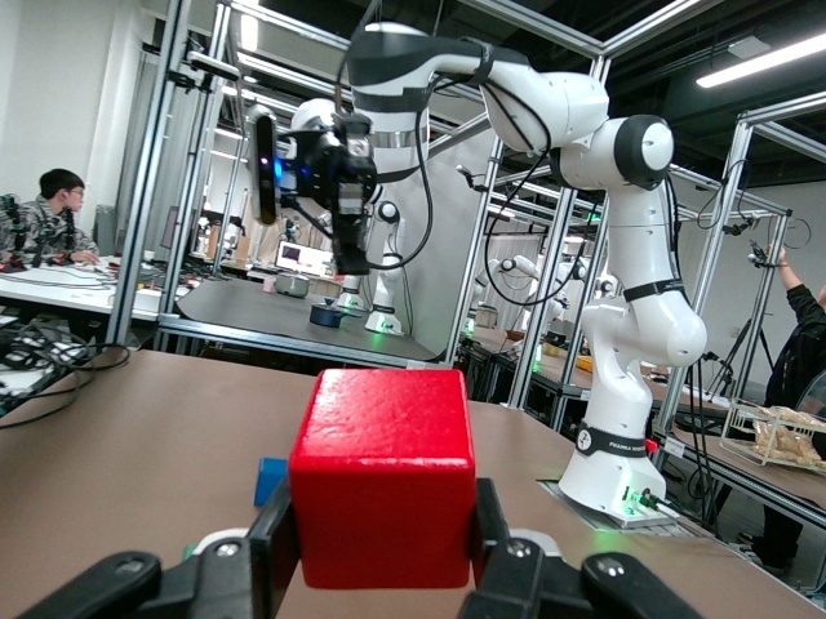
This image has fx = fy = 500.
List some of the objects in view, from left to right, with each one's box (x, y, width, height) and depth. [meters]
blue block: [254, 458, 34, 49]; 0.680 m
white wire basket: [720, 400, 106, 73]; 1.765 m

